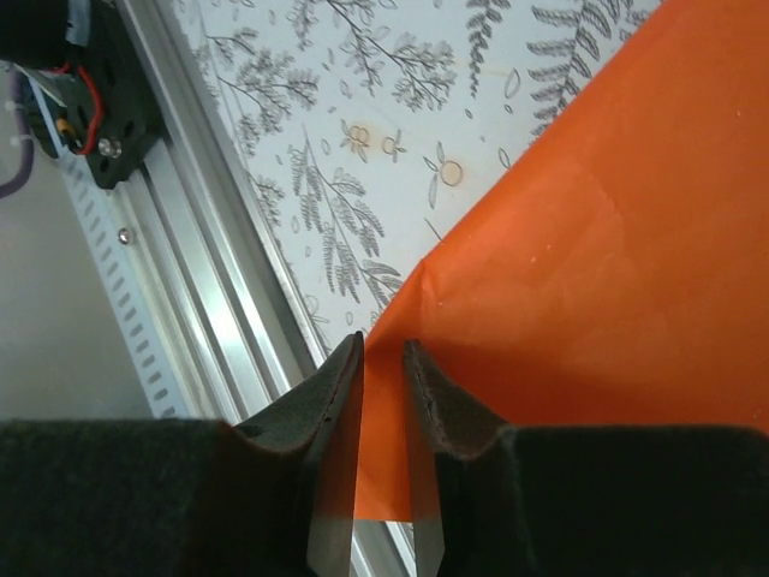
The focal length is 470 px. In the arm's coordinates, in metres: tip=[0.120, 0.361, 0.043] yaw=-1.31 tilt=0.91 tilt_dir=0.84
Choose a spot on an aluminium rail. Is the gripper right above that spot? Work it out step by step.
Aluminium rail: pixel (204, 277)
Spot straight below the gripper: (393, 342)
Offset right in the image ≈ -0.138 m
Offset up in the image ≈ 0.009 m
Image right, in the arm's axes = (cos(yaw), sin(yaw)) = (cos(-1.31), sin(-1.31)) = (0.258, -0.966)
Image up, in the arm's axes = (-sin(yaw), cos(yaw)) = (0.966, 0.258)
Move = offset right · image right + offset up · image up = -0.138 · (0.258, -0.966) + 0.009 · (0.966, 0.258) = (-0.027, 0.136) m
New position = tip + move = (0.120, 0.361) + (-0.027, 0.136) = (0.093, 0.497) m
Distance to move = √((-0.027)² + 0.136²) = 0.139 m
Lined up (within 0.02 m)? 0.139 ≥ 0.02, so no
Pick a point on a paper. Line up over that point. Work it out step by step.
Paper: pixel (601, 265)
Spot straight below the gripper: (393, 342)
Offset right in the image ≈ 0.058 m
Offset up in the image ≈ 0.028 m
Image right, in the arm's axes = (cos(yaw), sin(yaw)) = (cos(-1.31), sin(-1.31)) = (0.258, -0.966)
Image up, in the arm's axes = (-sin(yaw), cos(yaw)) = (0.966, 0.258)
Move = offset right · image right + offset up · image up = 0.058 · (0.258, -0.966) + 0.028 · (0.966, 0.258) = (0.042, -0.049) m
New position = tip + move = (0.120, 0.361) + (0.042, -0.049) = (0.162, 0.312) m
Distance to move = √(0.042² + (-0.049)²) = 0.065 m
Lined up before moving (within 0.02 m)? 0.065 ≥ 0.02, so no
